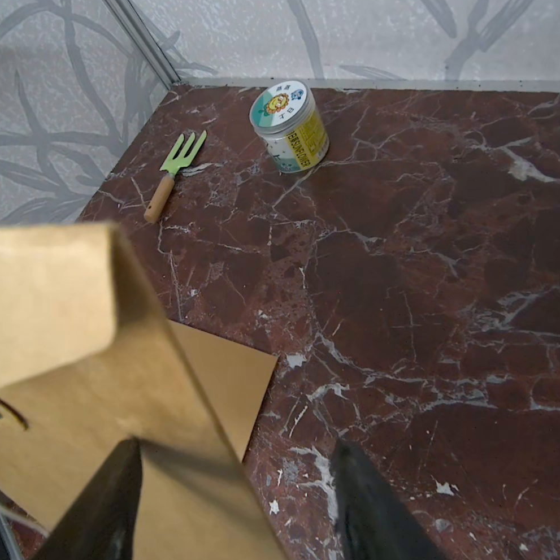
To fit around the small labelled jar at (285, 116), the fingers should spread 7.8 cm.
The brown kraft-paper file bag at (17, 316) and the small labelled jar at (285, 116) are 45.2 cm apart.
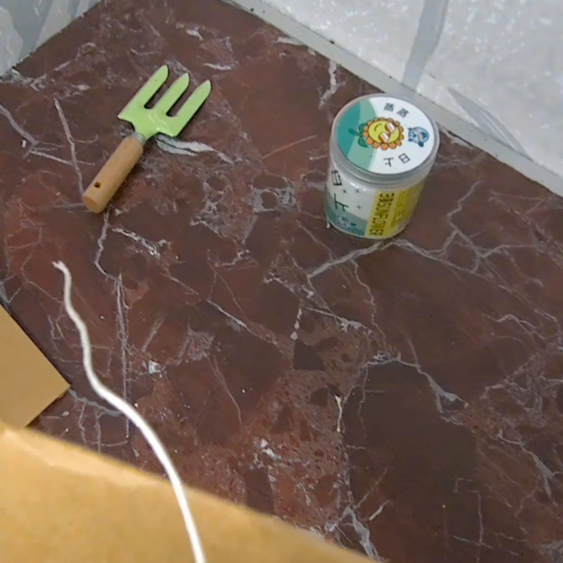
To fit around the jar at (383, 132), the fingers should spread 7.6 cm.
